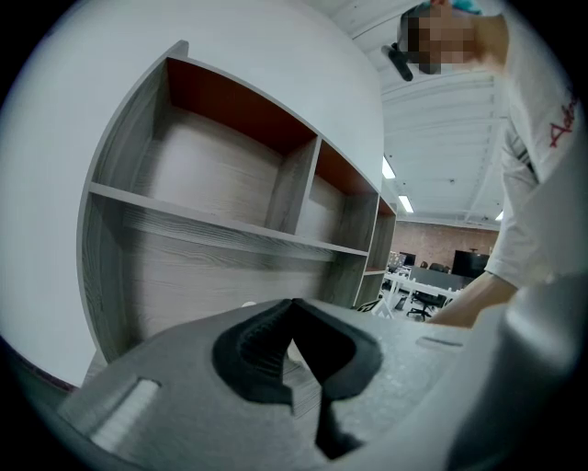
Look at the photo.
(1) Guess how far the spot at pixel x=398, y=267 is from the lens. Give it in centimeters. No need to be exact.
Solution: Estimated at 214 cm.
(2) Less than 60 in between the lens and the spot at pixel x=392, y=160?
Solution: Nope
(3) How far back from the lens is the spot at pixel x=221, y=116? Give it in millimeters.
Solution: 207 mm or so.
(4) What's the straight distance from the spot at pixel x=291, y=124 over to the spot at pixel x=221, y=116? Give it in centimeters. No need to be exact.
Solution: 14 cm
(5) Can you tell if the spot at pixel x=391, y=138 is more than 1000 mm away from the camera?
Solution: Yep
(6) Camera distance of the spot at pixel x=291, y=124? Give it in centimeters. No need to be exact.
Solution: It's about 22 cm away.
